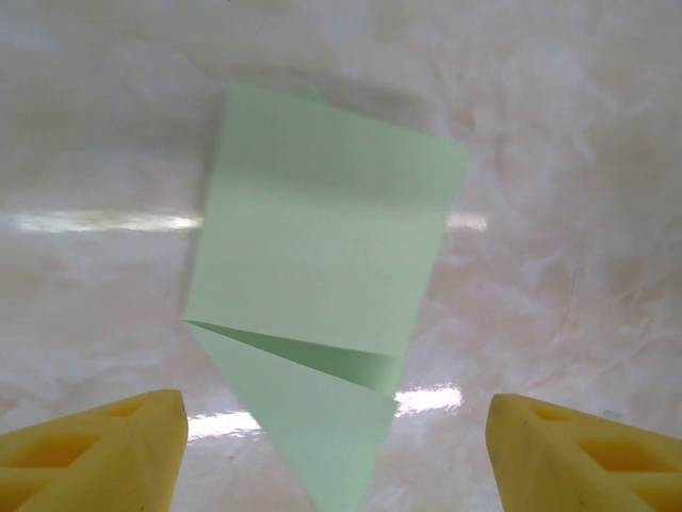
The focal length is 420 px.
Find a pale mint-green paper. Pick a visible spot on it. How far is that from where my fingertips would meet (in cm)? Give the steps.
Where the fingertips would meet: at (337, 412), depth ≈ 9.4 cm
Pale mint-green paper: at (330, 200), depth ≈ 18.2 cm
Ahead = object depth - fingertip depth = 18.2 - 9.4 = 8.8 cm
Right of the fingertips ≈ -0.2 cm
Down from the fingertips ≈ -6.0 cm
Total distance = sqrt(ahead^2 + right^2 + down^2) = sqrt(8.8^2 + (-0.2)^2 + (-6.0)^2) = 10.7 cm
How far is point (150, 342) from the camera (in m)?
0.175
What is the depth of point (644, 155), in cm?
21.6
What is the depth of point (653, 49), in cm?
20.7
